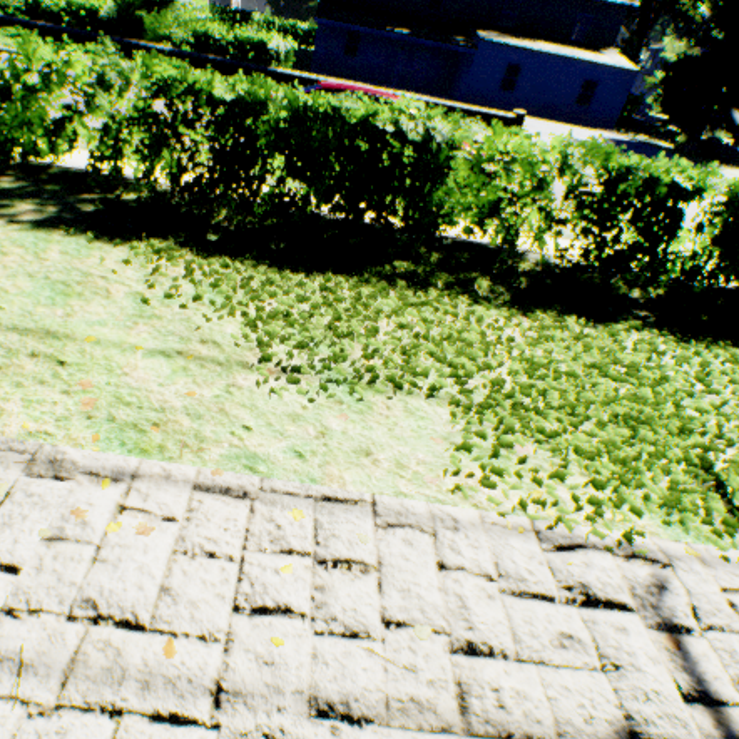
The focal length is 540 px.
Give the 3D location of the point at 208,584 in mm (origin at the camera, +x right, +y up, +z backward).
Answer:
(-867, -1142, -2744)

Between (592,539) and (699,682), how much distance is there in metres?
0.94

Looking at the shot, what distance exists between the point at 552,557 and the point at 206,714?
2300 mm

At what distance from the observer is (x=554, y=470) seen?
14.0ft

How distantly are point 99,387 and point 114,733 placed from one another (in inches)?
97.0

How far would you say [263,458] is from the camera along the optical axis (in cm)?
365

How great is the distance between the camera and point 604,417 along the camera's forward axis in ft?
17.2

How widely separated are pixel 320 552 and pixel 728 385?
5502 millimetres

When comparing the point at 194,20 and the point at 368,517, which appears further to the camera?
the point at 194,20

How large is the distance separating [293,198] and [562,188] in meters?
10.4

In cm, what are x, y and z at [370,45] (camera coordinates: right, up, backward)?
(-18, 2254, -3789)

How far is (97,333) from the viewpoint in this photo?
4441mm

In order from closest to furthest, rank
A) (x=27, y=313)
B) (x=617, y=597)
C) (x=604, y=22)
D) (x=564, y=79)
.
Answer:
(x=617, y=597) < (x=27, y=313) < (x=564, y=79) < (x=604, y=22)

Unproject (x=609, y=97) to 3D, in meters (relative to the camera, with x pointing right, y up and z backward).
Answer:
(14.94, 17.26, -36.37)

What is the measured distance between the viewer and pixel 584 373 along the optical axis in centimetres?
582

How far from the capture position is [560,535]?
3.75 metres

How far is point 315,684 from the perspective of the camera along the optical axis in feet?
8.11

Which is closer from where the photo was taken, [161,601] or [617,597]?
[161,601]

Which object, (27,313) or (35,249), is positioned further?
(35,249)

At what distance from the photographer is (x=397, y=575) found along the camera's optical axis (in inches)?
123

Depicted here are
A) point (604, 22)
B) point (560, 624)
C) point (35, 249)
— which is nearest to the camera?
point (560, 624)

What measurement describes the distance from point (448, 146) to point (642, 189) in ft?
8.29

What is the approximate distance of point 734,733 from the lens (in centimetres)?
286
